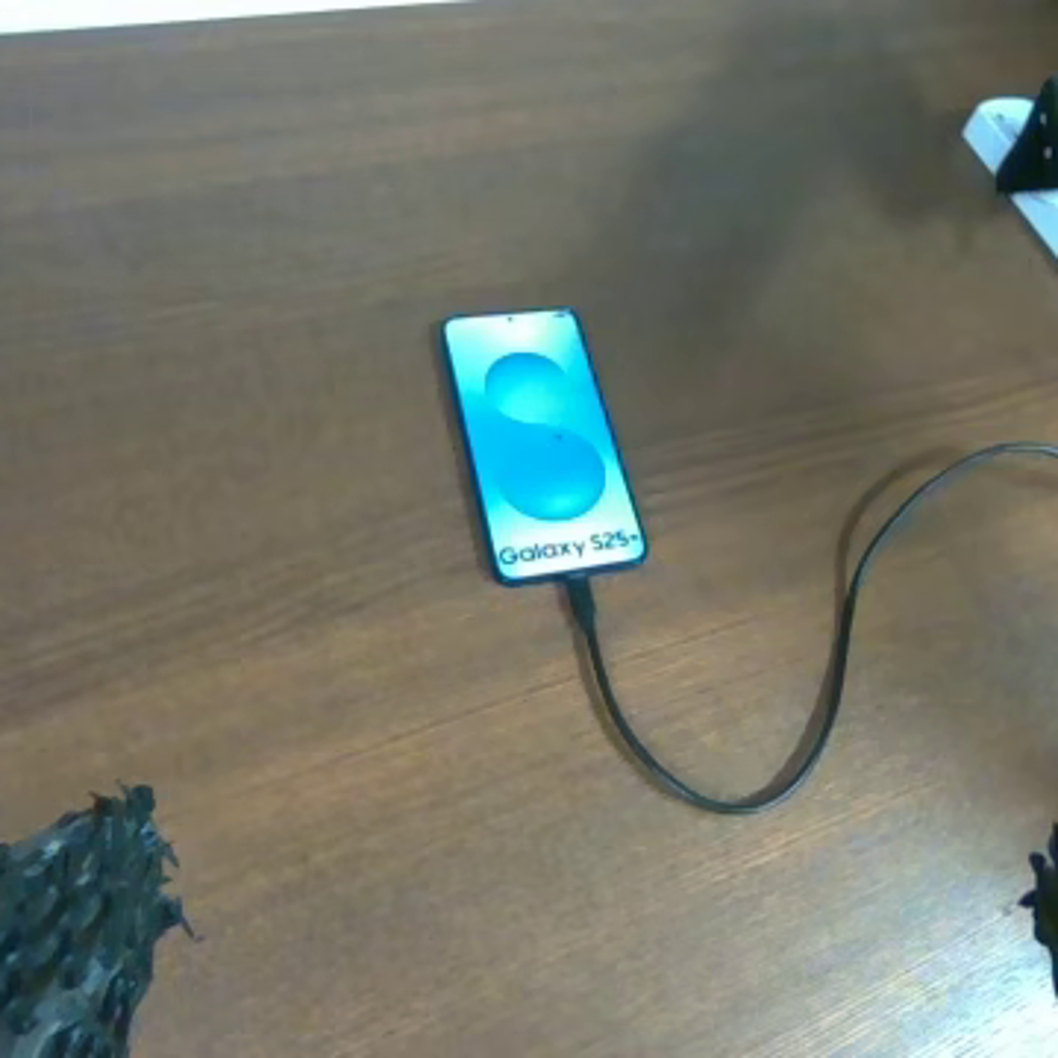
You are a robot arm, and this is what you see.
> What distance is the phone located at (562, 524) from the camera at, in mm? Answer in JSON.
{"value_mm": 463}
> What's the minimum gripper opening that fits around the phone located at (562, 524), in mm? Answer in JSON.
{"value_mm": 75}
